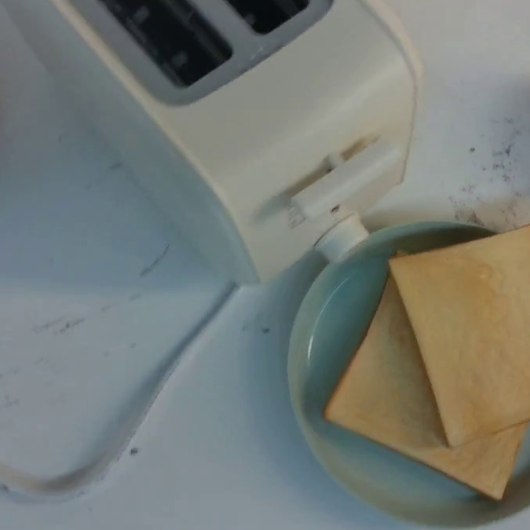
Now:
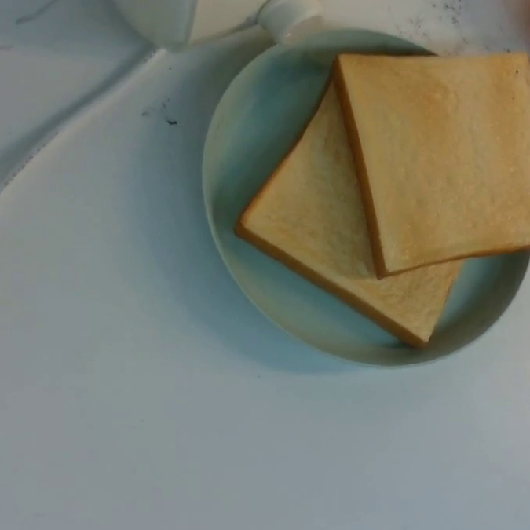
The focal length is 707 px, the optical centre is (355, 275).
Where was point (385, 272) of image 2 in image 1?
[450, 445]
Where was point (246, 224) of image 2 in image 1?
[328, 415]
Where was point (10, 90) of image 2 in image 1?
[143, 331]
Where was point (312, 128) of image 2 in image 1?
[377, 321]
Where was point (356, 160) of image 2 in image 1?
[415, 348]
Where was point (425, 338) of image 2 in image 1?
[498, 495]
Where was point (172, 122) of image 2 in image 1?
[266, 330]
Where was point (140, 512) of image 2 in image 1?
out of view
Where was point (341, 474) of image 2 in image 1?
out of view
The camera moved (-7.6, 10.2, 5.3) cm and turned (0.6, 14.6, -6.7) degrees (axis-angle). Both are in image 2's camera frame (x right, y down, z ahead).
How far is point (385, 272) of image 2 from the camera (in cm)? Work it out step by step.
Match in image 1: (450, 445)
Lens distortion: small
With the camera's turn undone = (450, 445) rotated by (-0.6, -14.6, 6.7) degrees = (248, 453)
Shift in y = 453 − 272 = 181 px
Pixels from centre = 453 − 275 = 178 px
Depth = (focal length × move down − pixels from centre × move ahead) ÷ shift = (707 × 10.2 − 178 × 5.3) ÷ 181 = (7211.4 − 943.4) ÷ 181 = 6268 ÷ 181 = 34.6 cm
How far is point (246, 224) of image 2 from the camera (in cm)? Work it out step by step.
Match in image 1: (328, 415)
Lens distortion: small
With the camera's turn undone = (328, 415) rotated by (-0.6, -14.6, 6.7) degrees = (124, 414)
Shift in y = 414 − 224 = 190 px
Pixels from centre = 414 − 275 = 139 px
Depth = (focal length × move down − pixels from centre × move ahead) ÷ shift = (707 × 10.2 − 139 × 5.3) ÷ 190 = (7211.4 − 736.7) ÷ 190 = 6474.7 ÷ 190 = 34.1 cm
